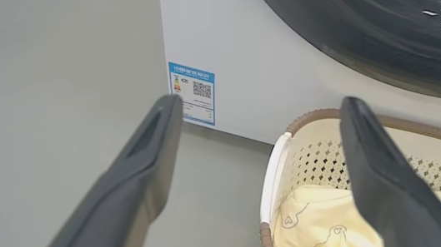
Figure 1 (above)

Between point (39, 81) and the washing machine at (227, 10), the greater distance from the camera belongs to point (39, 81).
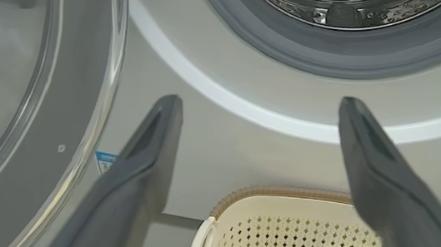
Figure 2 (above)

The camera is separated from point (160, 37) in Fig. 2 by 42.0 centimetres.
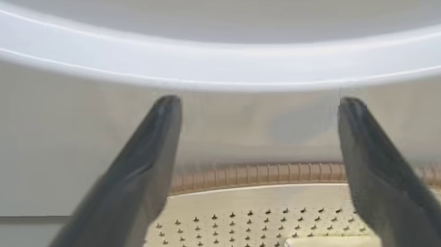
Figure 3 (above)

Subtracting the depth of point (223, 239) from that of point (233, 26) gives -12.7 centimetres.
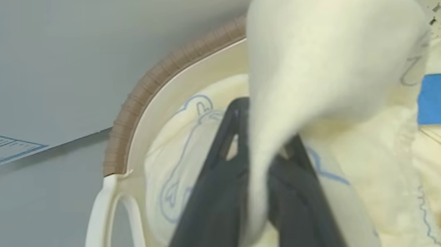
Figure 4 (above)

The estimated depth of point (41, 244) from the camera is 36.9 centimetres.
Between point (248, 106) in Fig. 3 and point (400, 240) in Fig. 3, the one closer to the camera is point (400, 240) in Fig. 3.
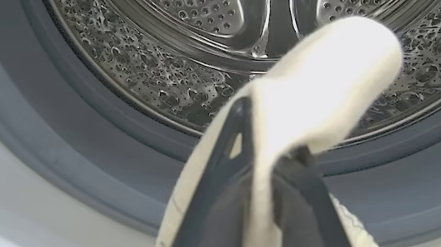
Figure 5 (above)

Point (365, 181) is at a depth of 25.2 centimetres.
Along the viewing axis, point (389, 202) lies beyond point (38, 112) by 3.5 centimetres.
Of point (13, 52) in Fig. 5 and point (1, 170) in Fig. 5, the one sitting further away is point (1, 170) in Fig. 5.
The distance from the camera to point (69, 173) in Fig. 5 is 22.5 centimetres.
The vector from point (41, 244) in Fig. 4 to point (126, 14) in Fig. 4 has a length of 24.4 centimetres.
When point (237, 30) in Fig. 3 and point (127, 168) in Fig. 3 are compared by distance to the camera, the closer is point (127, 168) in Fig. 3.
